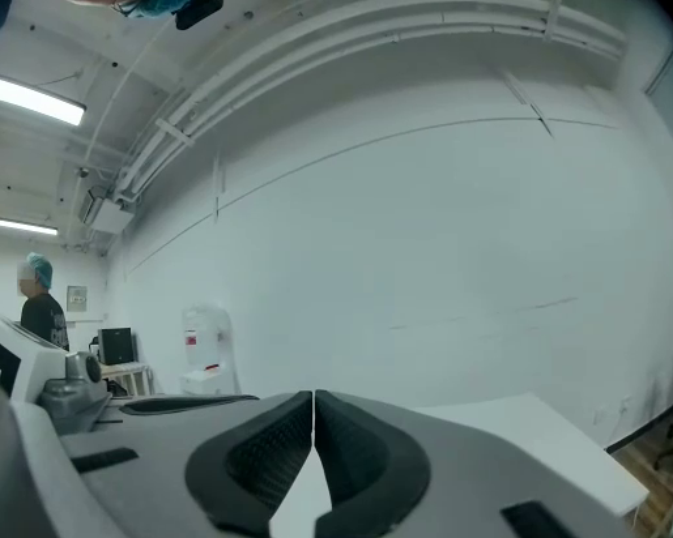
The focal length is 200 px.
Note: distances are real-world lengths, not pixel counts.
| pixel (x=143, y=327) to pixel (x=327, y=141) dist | 2.89 metres. |
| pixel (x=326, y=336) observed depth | 1.02 metres. |
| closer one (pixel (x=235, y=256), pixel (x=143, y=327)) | Pixel (x=235, y=256). |
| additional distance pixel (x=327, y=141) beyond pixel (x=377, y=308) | 0.26 metres. |
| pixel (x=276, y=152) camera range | 1.35 metres. |
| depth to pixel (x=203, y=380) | 0.94 metres. |
